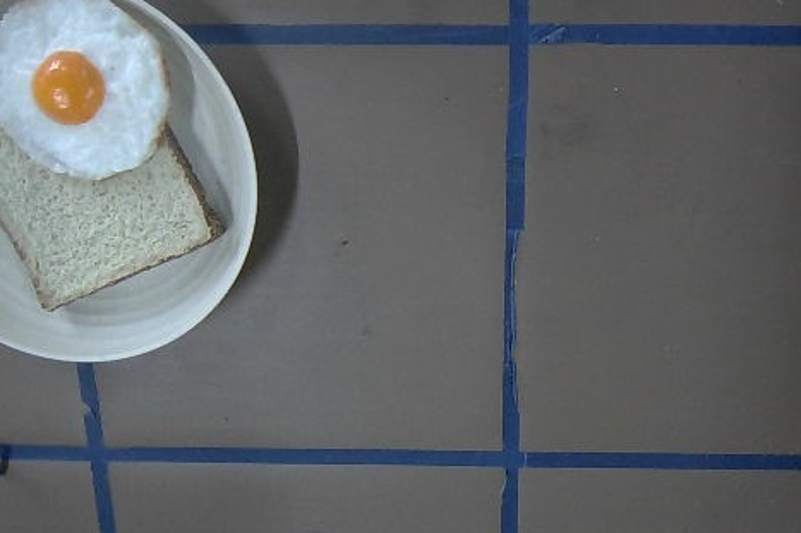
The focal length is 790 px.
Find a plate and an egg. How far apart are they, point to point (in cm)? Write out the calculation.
Plate: at (138, 314), depth ~ 43.3 cm
Egg: at (74, 77), depth ~ 38.2 cm
Gap across the image ~ 11.8 cm
Depth gap = 43.3 - 38.2 = 5.1 cm
Straight-line distance = sqrt(gap across the image**2 + depth gap**2) = sqrt(11.8**2 + 5.1**2) = 12.9 cm
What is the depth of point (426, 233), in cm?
43.1
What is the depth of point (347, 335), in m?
0.447
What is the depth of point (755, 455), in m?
0.462
